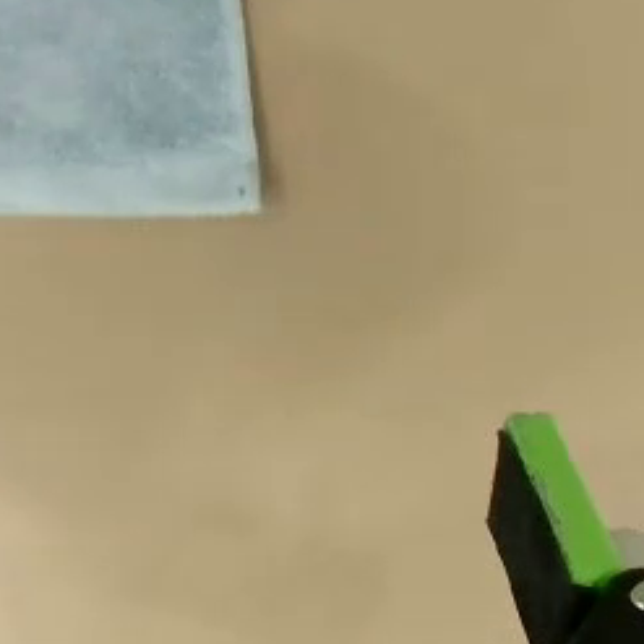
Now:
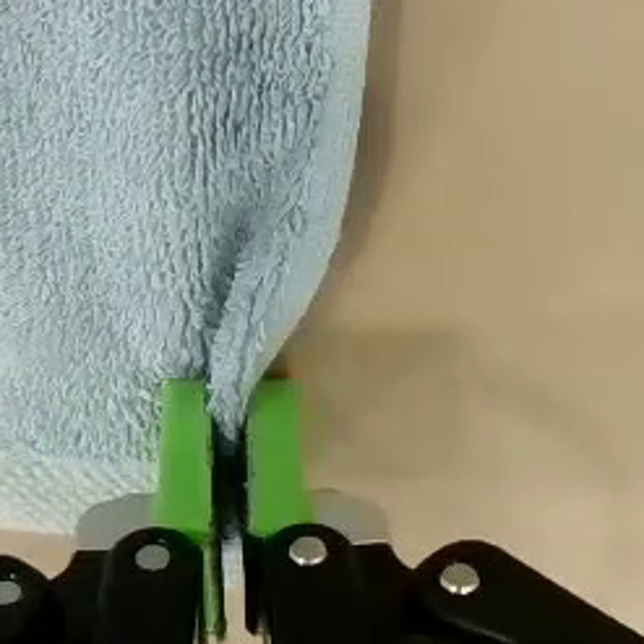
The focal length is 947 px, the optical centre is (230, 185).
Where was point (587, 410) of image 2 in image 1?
[369, 130]
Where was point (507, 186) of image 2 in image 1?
[301, 2]
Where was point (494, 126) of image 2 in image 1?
out of view
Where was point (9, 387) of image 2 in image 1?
[69, 125]
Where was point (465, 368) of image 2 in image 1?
[295, 103]
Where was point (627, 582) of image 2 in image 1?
[423, 254]
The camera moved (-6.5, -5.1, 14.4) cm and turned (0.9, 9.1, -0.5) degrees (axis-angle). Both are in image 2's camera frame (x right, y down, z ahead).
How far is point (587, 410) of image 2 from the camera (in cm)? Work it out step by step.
Match in image 1: (369, 130)
Lens distortion: too large to triangulate
Estimated depth ≈ 15.1 cm
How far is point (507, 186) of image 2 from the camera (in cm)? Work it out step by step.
Match in image 1: (301, 2)
Lens distortion: too large to triangulate
Estimated depth ≈ 13.9 cm
